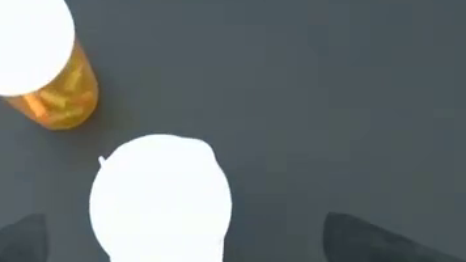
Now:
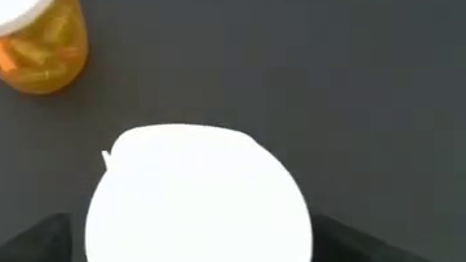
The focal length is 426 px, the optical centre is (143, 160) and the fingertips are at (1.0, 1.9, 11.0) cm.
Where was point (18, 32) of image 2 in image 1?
[46, 86]
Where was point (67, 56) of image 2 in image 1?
[83, 100]
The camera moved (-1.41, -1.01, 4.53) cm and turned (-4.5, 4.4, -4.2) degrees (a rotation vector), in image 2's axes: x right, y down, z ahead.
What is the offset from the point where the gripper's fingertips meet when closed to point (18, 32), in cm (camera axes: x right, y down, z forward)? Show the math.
Match in image 1: (46, 86)
Lens distortion: small
Corrected for the turn = (46, 86) rotated by (4.5, -4.4, 4.2) degrees = (16, 41)
Parallax in y = 41 - 32 = 9 px, too small to triangulate
Estimated depth ≈ 11.1 cm
Right of the camera = (x - centre x) * depth / focal length = (18 - 143) * 11.1 / 426 = -3.3 cm
Down from the camera = (y - centre y) * depth / focal length = (32 - 160) * 11.1 / 426 = -3.3 cm
Offset = (right, down, depth) - fingertips = (-3.3, -3.3, 11.1) - (1.0, 1.9, 11.0) = (-4.3, -5.2, 0.1) cm
Between the fingers? no
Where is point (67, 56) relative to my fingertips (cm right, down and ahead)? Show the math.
Match in image 1: (83, 100)
Lens distortion: small
Corrected for the turn = (83, 100) rotated by (4.5, -4.4, 4.2) degrees = (54, 59)
Parallax in x = 54 - 67 = -13 px
Pixels from centre = 54 - 143 = -89 px
Depth = (focal length * move right - pixels from centre * move ahead) / parallax = (426 * (-1.41) - (-89) * 4.53) / (-13) = (-600.66 - (-403.17)) / (-13) = -197.49 / (-13) = 15.2 cm
Right of the camera = (x - centre x) * depth / focal length = (67 - 143) * 15.2 / 426 = -2.7 cm
Down from the camera = (y - centre y) * depth / focal length = (56 - 160) * 15.2 / 426 = -3.7 cm
Offset = (right, down, depth) - fingertips = (-2.7, -3.7, 15.2) - (1.0, 1.9, 11.0) = (-3.7, -5.6, 4.2) cm
Between the fingers? no
